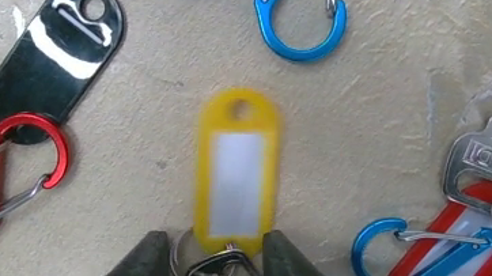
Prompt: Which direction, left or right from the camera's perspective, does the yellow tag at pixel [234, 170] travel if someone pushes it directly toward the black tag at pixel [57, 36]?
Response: left

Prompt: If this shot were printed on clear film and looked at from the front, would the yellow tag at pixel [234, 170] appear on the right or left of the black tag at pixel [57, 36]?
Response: right

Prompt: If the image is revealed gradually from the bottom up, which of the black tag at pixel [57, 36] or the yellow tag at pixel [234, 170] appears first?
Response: the yellow tag

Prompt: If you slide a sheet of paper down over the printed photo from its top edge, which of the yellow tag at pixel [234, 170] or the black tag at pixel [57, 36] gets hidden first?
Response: the black tag

